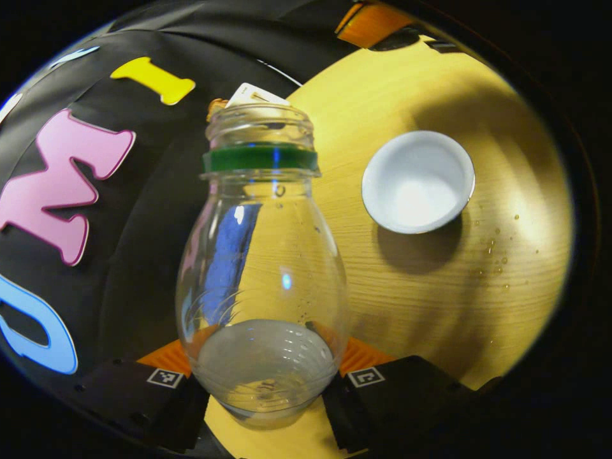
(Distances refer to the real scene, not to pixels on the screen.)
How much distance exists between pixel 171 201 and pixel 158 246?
0.395 feet

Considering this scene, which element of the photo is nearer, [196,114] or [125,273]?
[125,273]

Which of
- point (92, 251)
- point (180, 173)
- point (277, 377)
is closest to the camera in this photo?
point (277, 377)

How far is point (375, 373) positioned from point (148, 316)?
469 millimetres

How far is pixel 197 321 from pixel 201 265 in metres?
0.03

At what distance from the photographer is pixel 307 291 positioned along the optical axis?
0.240 feet

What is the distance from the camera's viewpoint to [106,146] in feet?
0.80

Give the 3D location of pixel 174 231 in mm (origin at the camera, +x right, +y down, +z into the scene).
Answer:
(-288, 3, 384)

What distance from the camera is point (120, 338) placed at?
0.790 ft

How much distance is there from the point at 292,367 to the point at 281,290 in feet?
0.13

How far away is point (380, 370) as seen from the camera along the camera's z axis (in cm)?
6.8

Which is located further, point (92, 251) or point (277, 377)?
point (92, 251)

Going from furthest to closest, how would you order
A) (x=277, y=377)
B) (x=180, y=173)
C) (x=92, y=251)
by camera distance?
(x=180, y=173), (x=92, y=251), (x=277, y=377)

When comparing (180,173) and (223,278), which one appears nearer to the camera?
(223,278)

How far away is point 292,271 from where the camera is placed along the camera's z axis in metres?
0.07

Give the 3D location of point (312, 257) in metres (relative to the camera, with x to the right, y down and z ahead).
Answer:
(0.002, 0.012, 0.076)

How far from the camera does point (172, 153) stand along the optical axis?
38.4 centimetres

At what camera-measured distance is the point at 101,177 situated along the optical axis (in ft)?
0.81

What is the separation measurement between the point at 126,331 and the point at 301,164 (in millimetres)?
509

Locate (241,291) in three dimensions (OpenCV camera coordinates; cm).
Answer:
(-2.2, 2.5, 6.6)

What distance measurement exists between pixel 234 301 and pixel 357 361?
0.07 meters

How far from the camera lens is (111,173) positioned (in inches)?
10.48

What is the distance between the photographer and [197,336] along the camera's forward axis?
62mm
